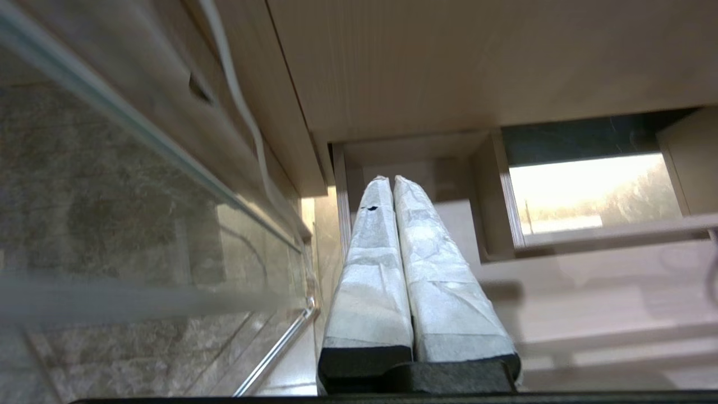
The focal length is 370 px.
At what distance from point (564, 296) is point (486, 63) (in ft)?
1.575

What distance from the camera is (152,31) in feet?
0.753

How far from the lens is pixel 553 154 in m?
0.744

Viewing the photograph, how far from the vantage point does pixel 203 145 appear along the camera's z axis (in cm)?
35.2

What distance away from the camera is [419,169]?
0.698 meters

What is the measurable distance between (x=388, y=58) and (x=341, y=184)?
0.258m

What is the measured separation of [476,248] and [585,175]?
286mm

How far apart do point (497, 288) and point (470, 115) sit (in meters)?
0.330

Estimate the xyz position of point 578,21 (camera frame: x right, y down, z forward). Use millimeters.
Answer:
(196, -166, 319)

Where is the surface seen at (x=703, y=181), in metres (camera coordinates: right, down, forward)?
(0.610, -0.051, 0.637)

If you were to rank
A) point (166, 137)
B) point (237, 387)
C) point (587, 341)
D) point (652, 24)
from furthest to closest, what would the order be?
point (237, 387) > point (587, 341) > point (652, 24) > point (166, 137)

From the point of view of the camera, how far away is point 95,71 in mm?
217

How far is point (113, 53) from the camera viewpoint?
22.9 centimetres

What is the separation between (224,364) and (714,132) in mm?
1023

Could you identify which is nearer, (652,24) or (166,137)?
(166,137)

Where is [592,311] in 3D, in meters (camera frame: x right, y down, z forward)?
(0.421, 0.179, 0.648)

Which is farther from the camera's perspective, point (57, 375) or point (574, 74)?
point (57, 375)

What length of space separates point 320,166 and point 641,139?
0.668 meters

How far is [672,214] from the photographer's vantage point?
2.306 ft

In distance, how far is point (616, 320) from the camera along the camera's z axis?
0.645 meters

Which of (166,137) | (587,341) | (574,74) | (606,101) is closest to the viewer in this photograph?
(166,137)

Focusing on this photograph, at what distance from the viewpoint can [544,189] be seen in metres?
0.715

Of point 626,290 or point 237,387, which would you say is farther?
point 237,387
